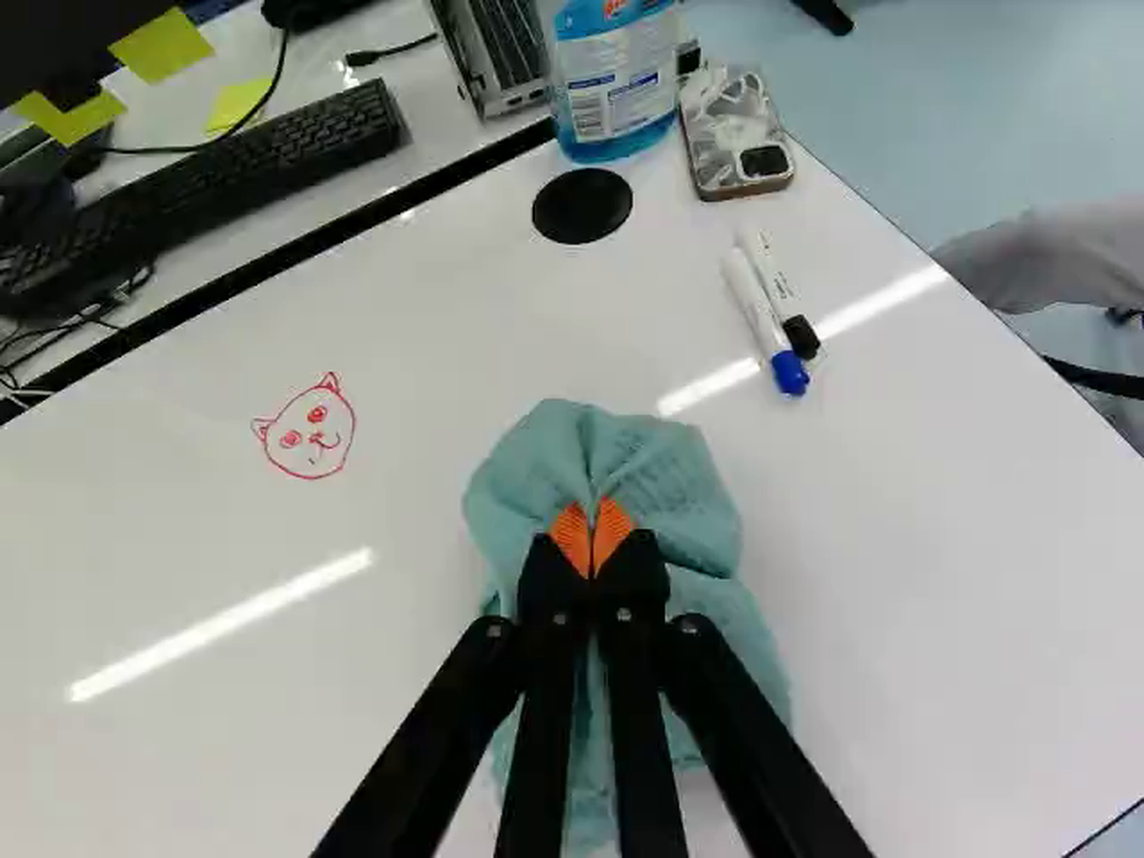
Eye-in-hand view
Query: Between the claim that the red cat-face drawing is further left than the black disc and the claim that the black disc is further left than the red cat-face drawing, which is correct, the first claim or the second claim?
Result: the first claim
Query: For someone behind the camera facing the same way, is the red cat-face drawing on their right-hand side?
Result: no
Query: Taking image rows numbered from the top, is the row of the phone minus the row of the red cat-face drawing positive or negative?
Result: negative
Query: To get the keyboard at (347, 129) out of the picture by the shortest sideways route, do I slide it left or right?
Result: left
